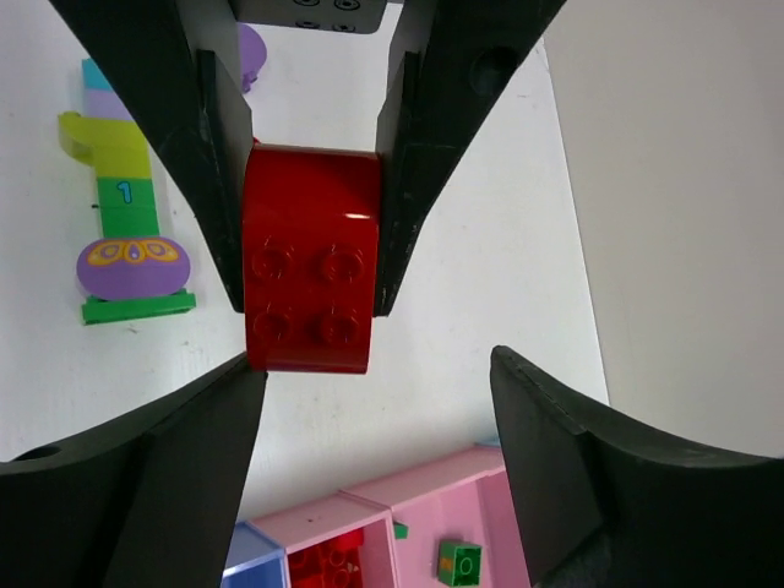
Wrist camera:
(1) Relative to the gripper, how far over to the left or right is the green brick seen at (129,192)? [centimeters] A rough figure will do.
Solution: Left: 16 cm.
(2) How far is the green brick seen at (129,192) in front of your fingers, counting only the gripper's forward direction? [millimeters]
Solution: 164 mm.
